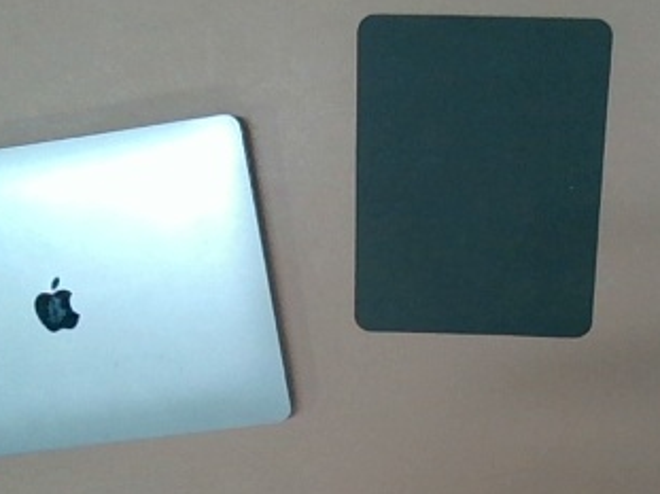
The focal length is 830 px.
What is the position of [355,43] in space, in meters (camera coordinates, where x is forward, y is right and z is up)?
(0.560, 0.018, 0.131)

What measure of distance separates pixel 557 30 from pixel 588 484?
0.314 m

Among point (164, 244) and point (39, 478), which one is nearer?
point (164, 244)

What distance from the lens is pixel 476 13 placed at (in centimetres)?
54.8

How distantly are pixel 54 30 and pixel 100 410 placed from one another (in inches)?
10.24

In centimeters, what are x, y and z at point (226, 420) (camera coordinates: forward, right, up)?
(59.1, -7.4, -12.6)

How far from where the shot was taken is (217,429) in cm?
59.3

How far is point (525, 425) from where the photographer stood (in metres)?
0.568

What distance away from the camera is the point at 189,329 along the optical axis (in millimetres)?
586

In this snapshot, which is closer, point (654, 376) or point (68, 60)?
point (654, 376)

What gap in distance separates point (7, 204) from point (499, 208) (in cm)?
33.7

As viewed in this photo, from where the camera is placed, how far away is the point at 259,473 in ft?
1.964

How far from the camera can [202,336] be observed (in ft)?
1.920

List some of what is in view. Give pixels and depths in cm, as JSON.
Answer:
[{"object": "closed silver laptop", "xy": [54, 293], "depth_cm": 59.8}]

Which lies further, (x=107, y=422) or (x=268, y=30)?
(x=107, y=422)

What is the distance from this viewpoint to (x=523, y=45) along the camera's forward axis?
0.544m

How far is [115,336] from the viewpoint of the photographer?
23.41 inches

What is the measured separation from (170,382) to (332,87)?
0.233 m
